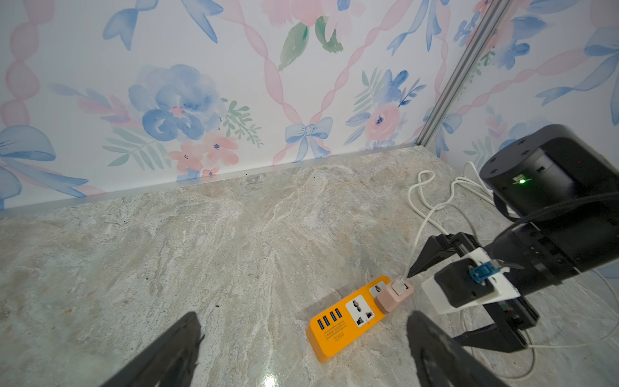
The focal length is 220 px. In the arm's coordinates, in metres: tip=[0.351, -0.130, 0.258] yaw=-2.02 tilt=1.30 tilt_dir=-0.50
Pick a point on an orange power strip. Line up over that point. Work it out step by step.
Orange power strip: pixel (338, 330)
Spot straight below the gripper: below the image
Error right in the image ≈ 0.080 m
Error up in the image ≈ 0.069 m
Image right, in the arm's axes = (cos(yaw), sin(yaw)) = (cos(-2.02), sin(-2.02)) = (-0.434, -0.901)
Image up, in the arm's axes = (-sin(yaw), cos(yaw)) = (0.901, -0.434)
Move = error right × image right + error up × image up = 0.080 × (-0.434, -0.901) + 0.069 × (0.901, -0.434) = (0.027, -0.102) m
Target = tip + move = (0.351, -0.130) + (0.027, -0.102) = (0.378, -0.232) m
Distance to move = √(0.027² + (-0.102)²) = 0.106 m
Lined up before the move (within 0.02 m)? 0.106 ≥ 0.02, so no
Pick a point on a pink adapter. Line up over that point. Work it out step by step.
Pink adapter: pixel (391, 297)
Spot straight below the gripper: below the image
Error right in the image ≈ 0.149 m
Error up in the image ≈ 0.097 m
Image right, in the arm's axes = (cos(yaw), sin(yaw)) = (cos(-2.02), sin(-2.02)) = (-0.434, -0.901)
Image up, in the arm's axes = (-sin(yaw), cos(yaw)) = (0.901, -0.434)
Move = error right × image right + error up × image up = 0.149 × (-0.434, -0.901) + 0.097 × (0.901, -0.434) = (0.023, -0.176) m
Target = tip + move = (0.351, -0.130) + (0.023, -0.176) = (0.374, -0.306) m
Distance to move = √(0.023² + (-0.176)²) = 0.177 m
Lined up before the move (within 0.02 m)? 0.177 ≥ 0.02, so no
